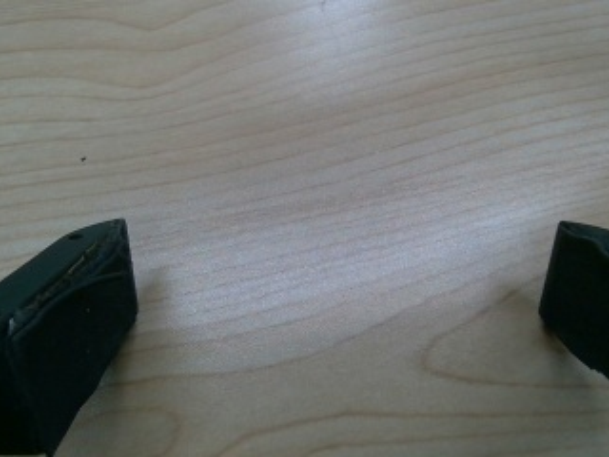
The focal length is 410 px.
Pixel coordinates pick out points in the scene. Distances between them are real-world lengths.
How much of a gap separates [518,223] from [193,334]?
3.35 inches

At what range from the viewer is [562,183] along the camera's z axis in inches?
4.38

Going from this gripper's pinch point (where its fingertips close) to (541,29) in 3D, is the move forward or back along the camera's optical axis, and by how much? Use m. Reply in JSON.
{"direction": "forward", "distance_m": 0.023}

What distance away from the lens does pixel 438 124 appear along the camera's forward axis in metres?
0.12

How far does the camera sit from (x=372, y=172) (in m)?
0.11

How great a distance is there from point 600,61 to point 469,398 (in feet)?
0.37

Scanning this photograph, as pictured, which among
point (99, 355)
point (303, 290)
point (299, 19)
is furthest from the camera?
point (299, 19)

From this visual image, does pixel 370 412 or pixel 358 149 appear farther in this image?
pixel 358 149

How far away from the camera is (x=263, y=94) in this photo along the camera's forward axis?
12.2cm

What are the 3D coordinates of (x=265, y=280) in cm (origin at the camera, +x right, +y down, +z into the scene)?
(-0.9, 1.3, 10.0)

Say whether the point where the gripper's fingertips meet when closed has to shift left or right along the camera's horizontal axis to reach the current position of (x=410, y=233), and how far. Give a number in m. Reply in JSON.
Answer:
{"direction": "right", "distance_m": 0.019}

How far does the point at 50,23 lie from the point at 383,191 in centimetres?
12.2

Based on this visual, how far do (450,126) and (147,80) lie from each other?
91mm

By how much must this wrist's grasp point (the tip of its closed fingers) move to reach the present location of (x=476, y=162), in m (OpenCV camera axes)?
(0.040, -0.020, 0.002)

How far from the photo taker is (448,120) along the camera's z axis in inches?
4.70

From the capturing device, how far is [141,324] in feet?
0.31

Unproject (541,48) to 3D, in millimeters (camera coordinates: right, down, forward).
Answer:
(75, -57, 131)

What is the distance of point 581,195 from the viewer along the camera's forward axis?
110mm

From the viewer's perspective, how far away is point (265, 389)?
9.0 cm

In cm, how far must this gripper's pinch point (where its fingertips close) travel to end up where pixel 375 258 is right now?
1.5

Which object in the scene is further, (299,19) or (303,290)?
(299,19)

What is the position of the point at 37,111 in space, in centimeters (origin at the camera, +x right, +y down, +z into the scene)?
(-7.9, -3.5, 11.9)

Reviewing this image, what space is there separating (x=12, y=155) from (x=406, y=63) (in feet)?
0.39

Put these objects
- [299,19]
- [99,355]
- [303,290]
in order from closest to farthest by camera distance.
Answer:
1. [99,355]
2. [303,290]
3. [299,19]

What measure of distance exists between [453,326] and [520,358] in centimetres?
1.6

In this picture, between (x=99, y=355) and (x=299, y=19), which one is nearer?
(x=99, y=355)

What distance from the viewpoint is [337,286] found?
9.9 centimetres
